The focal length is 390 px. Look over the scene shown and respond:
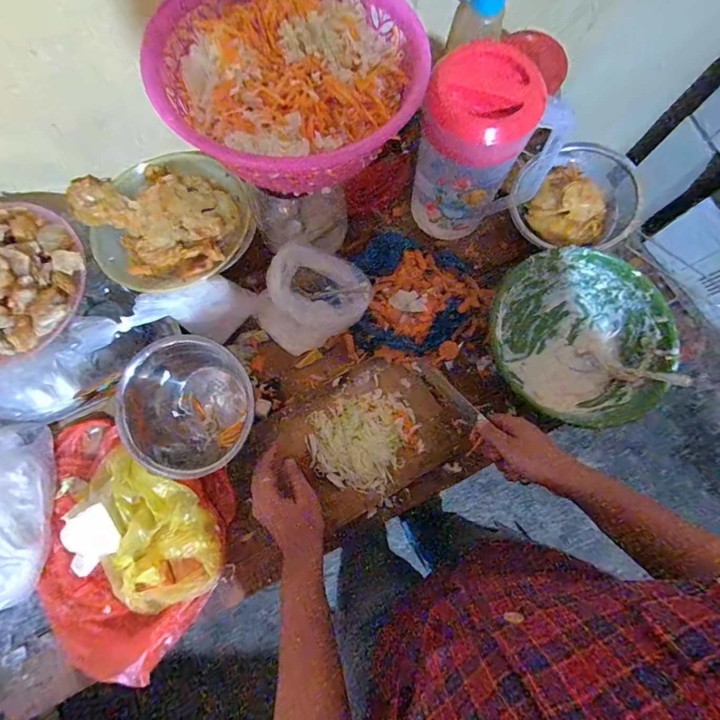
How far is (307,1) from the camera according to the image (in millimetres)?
369

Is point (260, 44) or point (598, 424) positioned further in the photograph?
point (598, 424)

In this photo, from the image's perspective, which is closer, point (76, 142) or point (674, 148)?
point (76, 142)

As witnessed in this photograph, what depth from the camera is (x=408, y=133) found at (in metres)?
0.512

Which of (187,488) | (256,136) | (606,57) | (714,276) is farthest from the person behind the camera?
(714,276)

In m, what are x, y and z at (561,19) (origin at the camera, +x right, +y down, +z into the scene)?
(0.388, -0.656, 0.755)

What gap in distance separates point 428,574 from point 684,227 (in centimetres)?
153.0

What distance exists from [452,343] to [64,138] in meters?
0.597

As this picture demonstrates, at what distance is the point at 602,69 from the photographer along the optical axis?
4.035 feet

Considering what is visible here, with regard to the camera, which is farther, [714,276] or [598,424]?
[714,276]

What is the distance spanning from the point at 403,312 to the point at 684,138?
1252 millimetres

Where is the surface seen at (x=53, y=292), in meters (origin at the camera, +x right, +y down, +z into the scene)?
(-0.364, -0.080, 0.466)

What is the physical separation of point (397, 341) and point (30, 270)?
0.457m

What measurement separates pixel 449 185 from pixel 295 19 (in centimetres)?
24.3

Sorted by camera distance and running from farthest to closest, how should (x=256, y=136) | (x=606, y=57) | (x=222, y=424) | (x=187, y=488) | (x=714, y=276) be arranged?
(x=714, y=276)
(x=606, y=57)
(x=222, y=424)
(x=187, y=488)
(x=256, y=136)

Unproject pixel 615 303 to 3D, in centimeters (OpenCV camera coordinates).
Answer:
(37.6, -8.2, 57.6)

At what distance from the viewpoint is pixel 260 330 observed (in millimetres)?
591

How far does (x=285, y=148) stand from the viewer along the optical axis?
1.144 feet

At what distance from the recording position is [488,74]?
1.380ft

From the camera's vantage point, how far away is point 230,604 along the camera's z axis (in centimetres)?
54.1

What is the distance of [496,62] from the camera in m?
0.422

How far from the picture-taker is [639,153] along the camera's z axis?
133.2 cm

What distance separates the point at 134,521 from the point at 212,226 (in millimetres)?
390
